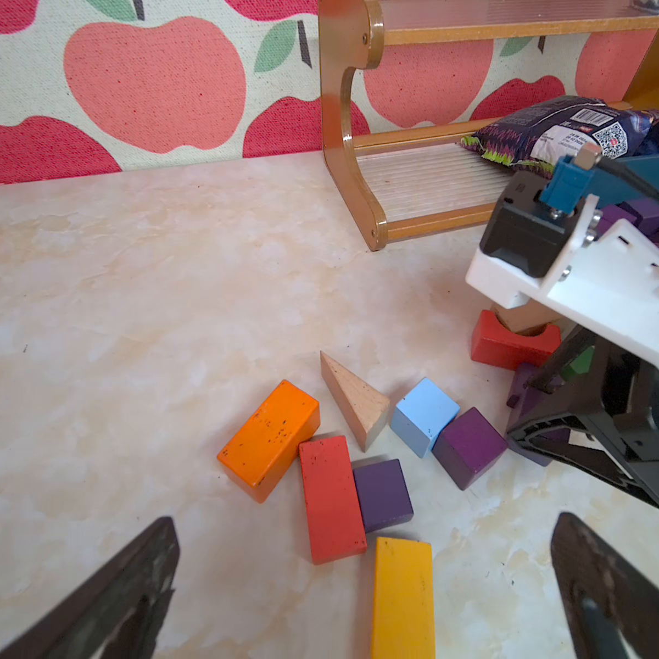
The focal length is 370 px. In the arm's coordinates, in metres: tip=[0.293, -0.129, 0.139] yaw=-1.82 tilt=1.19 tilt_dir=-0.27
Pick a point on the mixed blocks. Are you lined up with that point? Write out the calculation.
Mixed blocks: pixel (330, 496)
Spot straight below the gripper: (350, 600)
Offset right in the image: about -0.012 m
Offset up in the image: about 0.043 m
Image right, in the arm's axes = (cos(yaw), sin(yaw)) = (cos(-1.82), sin(-1.82)) = (-0.247, -0.969)
Image up, in the arm's axes = (-sin(yaw), cos(yaw)) = (0.969, -0.247)
Move = offset right * image right + offset up * image up = -0.012 * (-0.247, -0.969) + 0.043 * (0.969, -0.247) = (0.045, 0.001) m
New position = tip + move = (0.293, -0.129) + (0.045, 0.001) = (0.338, -0.128) m
Distance to move = sqrt(0.045^2 + 0.001^2) = 0.045 m
Lined up (within 0.02 m)? 0.045 >= 0.02, so no
